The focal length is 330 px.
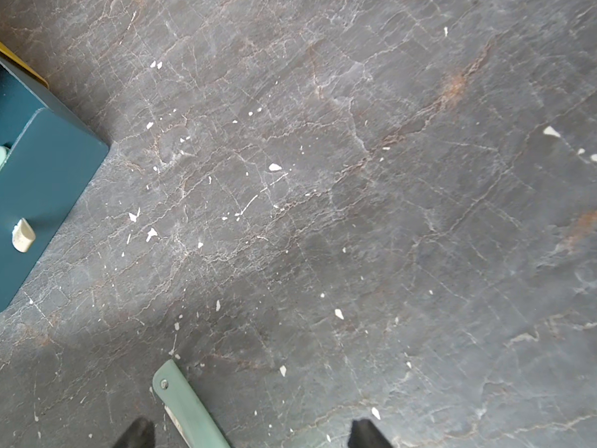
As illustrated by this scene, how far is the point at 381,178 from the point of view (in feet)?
0.742

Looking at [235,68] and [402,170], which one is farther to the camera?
[235,68]

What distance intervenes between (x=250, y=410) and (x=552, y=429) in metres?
0.164

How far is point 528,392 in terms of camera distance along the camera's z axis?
188 mm

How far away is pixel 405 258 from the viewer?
21.3cm

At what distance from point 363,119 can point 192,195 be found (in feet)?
0.445

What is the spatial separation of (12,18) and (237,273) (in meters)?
0.395

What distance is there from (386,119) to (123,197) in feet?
0.703

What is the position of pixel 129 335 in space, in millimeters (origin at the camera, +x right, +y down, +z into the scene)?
(-134, 81, 242)

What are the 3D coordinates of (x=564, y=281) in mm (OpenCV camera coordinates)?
(139, 29, 195)

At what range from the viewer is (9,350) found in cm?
26.6

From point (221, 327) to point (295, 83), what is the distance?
0.174 metres

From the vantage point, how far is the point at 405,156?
0.226 meters

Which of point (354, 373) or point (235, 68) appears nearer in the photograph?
point (354, 373)

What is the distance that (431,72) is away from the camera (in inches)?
9.18

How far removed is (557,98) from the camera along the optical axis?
21.5cm

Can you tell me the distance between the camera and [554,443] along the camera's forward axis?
18.1 cm

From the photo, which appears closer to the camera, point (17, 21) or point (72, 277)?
point (72, 277)

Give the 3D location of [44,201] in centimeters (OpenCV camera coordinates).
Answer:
(-21.2, -1.8, 25.2)

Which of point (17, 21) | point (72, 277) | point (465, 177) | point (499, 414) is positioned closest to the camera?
point (499, 414)

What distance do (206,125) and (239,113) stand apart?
29 mm

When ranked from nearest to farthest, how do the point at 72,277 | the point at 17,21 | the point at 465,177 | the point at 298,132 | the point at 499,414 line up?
the point at 499,414, the point at 465,177, the point at 298,132, the point at 72,277, the point at 17,21

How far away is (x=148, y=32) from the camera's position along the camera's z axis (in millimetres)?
297
